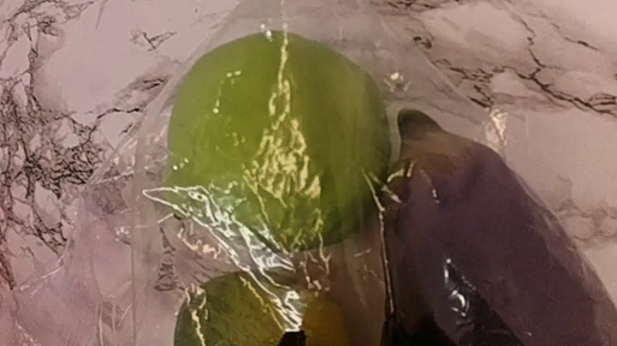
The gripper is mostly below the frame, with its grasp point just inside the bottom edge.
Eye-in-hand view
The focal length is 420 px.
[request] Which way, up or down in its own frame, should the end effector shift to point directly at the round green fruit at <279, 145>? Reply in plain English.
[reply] In the gripper's own frame, pointing straight at the round green fruit at <279, 145> requires the gripper to move up.
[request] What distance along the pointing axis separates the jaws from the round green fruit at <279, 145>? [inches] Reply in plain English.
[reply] Ignoring sideways offset, the round green fruit at <279, 145> is ahead of the fingertips along the gripper's pointing direction by 1.2 inches.
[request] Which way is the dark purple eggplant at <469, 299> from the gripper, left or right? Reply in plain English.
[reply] Relative to the gripper, the dark purple eggplant at <469, 299> is on the right.
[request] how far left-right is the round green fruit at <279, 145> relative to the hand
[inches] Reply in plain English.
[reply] In the left-right direction, the round green fruit at <279, 145> is displaced from the claw by 0.6 inches to the left.
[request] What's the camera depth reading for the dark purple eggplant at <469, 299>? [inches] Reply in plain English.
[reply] The depth of the dark purple eggplant at <469, 299> is 3.3 inches.
